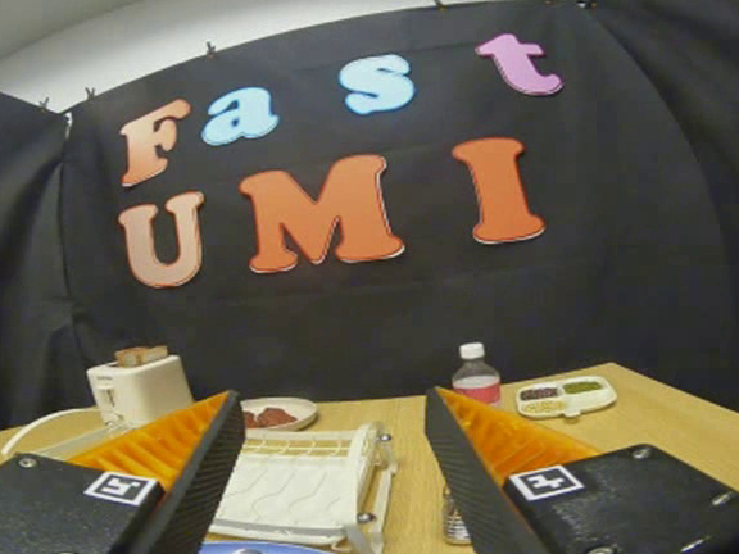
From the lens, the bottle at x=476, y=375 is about 499 millimeters away.
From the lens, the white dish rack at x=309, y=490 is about 436 millimeters away.
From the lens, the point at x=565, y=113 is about 822 millimeters away.
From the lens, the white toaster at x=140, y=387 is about 632 millimeters away.
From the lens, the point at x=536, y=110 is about 830 millimeters away.
